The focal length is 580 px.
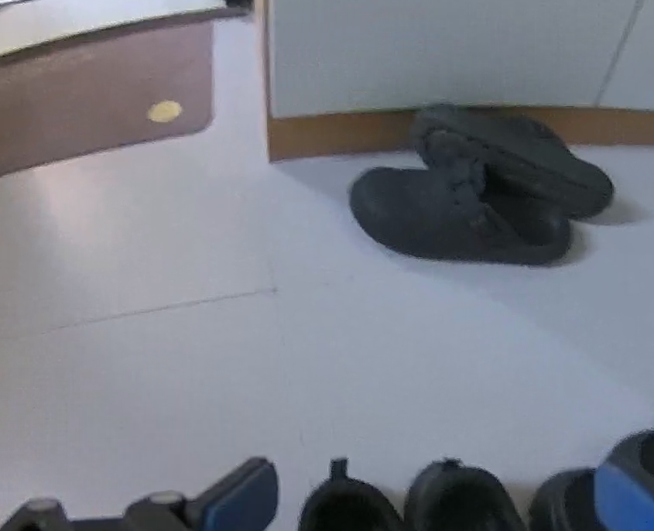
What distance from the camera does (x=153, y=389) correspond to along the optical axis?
2.000 feet

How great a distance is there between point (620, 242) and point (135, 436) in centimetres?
68.7

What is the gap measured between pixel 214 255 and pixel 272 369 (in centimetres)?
18.0

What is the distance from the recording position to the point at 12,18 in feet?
3.783

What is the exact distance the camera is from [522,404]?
0.593 m

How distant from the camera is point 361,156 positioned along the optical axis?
834mm

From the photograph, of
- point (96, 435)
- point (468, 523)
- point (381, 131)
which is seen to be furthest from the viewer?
point (381, 131)

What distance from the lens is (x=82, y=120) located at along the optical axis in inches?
35.54

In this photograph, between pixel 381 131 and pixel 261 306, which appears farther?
pixel 381 131

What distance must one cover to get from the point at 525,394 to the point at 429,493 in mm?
208

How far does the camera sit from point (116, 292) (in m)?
0.689

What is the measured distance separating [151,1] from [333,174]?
70.2cm

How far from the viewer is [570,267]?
0.712 meters

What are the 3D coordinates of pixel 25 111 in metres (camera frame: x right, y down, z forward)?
(-0.570, -0.293, 0.932)

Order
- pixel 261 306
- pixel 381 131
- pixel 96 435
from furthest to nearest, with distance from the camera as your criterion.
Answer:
pixel 381 131, pixel 261 306, pixel 96 435

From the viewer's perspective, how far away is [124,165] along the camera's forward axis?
830mm

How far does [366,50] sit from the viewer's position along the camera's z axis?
0.680 meters

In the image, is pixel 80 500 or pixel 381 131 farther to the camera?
pixel 381 131

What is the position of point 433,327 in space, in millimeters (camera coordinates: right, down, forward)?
(124, 73, 656)

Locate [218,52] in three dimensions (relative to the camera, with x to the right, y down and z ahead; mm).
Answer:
(-216, -402, 1020)

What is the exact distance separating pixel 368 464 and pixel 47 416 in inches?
14.65

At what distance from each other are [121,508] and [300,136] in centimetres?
53.1

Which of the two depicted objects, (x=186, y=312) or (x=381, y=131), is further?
(x=381, y=131)
